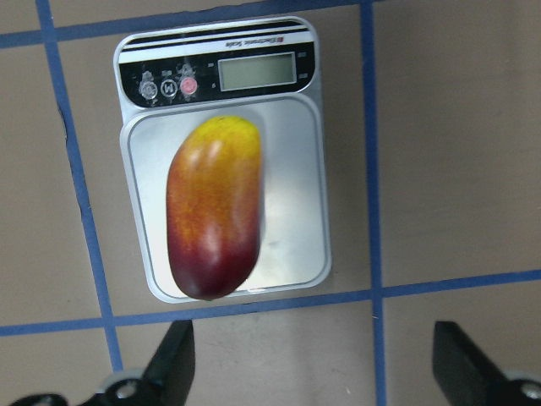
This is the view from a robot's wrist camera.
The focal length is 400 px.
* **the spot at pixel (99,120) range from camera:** 13.0 inches
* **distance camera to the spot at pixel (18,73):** 12.6 inches
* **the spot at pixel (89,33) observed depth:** 12.4 inches
